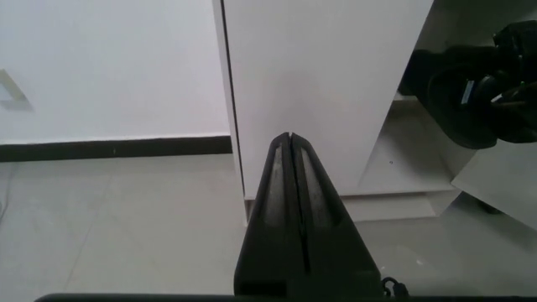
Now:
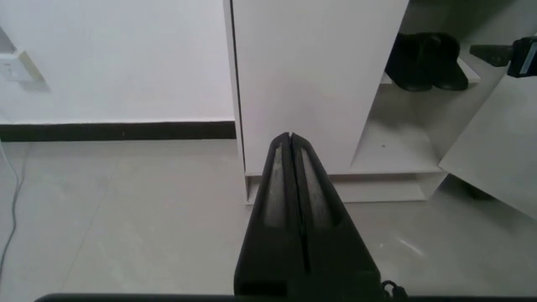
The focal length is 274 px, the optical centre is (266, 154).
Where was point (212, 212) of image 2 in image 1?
[210, 236]
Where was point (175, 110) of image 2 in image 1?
[169, 126]
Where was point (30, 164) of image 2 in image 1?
[15, 187]
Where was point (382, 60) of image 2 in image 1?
[395, 81]
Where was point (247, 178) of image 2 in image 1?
[246, 201]
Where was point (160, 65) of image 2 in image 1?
[150, 80]
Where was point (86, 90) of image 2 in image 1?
[72, 107]
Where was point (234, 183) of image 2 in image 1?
[232, 202]
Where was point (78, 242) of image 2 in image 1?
[66, 273]
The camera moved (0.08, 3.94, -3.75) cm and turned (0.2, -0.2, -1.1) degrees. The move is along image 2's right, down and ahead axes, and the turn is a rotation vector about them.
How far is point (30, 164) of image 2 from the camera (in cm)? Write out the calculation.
Same point in image 1: (15, 187)
Lens distortion: small
With the camera's turn undone = (15, 187) rotated by (-0.2, 0.2, 1.1) degrees = (16, 183)
Disparity in y = 183 - 164 = 19 px
Pixels from centre = 183 - 154 = 29 px
Depth = (focal length * move down - pixels from centre * move ahead) / disparity = (274 * 3.94 - 29 * (-3.75)) / 19 = (1079.56 - (-108.75)) / 19 = 1188.31 / 19 = 62.5 cm
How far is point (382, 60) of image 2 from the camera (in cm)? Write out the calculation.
Same point in image 1: (395, 81)
Lens distortion: small
With the camera's turn undone = (395, 81) rotated by (-0.2, 0.2, 1.1) degrees = (397, 84)
Disparity in y = 84 - 60 = 24 px
Pixels from centre = 84 - 154 = -70 px
Depth = (focal length * move down - pixels from centre * move ahead) / disparity = (274 * 3.94 - (-70) * (-3.75)) / 24 = (1079.56 - 262.5) / 24 = 817.06 / 24 = 34.0 cm
